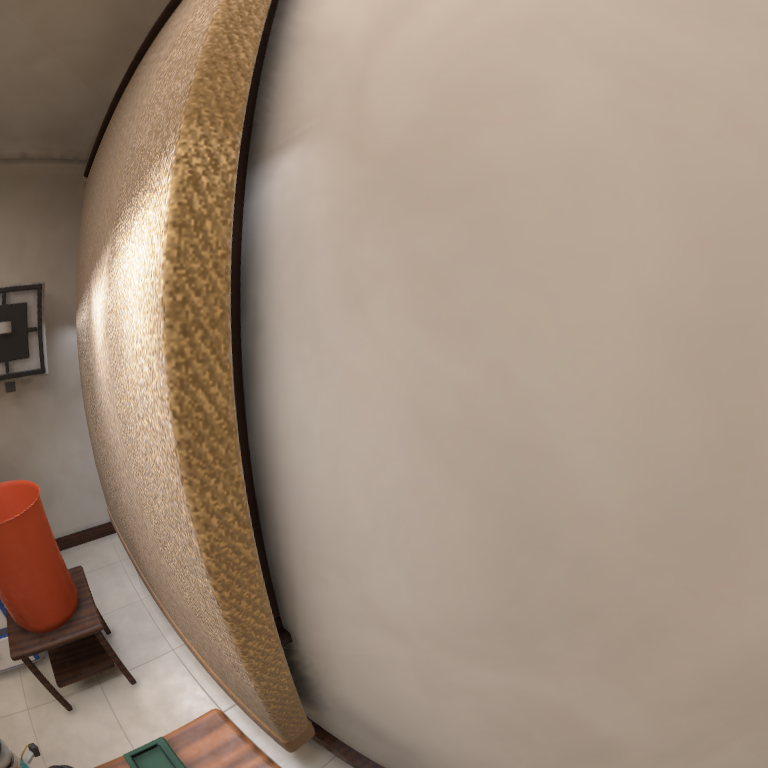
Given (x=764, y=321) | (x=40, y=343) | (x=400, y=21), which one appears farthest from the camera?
(x=40, y=343)

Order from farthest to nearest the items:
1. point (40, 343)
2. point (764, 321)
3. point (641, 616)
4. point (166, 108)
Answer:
point (40, 343) > point (166, 108) > point (641, 616) > point (764, 321)

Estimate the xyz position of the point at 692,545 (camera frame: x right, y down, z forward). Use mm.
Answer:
(329, 172, 235)

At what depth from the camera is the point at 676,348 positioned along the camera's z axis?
239 millimetres

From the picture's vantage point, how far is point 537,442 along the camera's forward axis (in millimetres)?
337

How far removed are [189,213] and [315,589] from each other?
73.1 cm

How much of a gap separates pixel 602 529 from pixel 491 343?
0.241 metres

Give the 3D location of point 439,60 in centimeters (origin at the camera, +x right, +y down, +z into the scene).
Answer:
(7.4, -43.0, 31.2)

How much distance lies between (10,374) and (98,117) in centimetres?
170.6

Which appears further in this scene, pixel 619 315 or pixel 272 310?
pixel 272 310

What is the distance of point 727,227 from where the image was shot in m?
0.183

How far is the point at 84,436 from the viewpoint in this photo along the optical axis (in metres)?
1.910

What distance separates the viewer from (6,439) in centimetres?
135.7

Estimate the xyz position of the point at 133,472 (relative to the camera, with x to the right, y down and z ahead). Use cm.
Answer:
(-68.6, 24.2, 75.2)

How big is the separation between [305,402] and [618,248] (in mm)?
476

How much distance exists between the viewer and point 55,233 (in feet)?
4.938

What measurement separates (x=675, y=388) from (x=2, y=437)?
3.172 m

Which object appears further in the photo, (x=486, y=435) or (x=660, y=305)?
(x=486, y=435)

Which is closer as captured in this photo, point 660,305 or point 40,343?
point 660,305

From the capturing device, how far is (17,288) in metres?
1.250

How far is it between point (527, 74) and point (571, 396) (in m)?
0.372

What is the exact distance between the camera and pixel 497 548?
37.8 cm

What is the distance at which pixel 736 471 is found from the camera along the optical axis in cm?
20.5
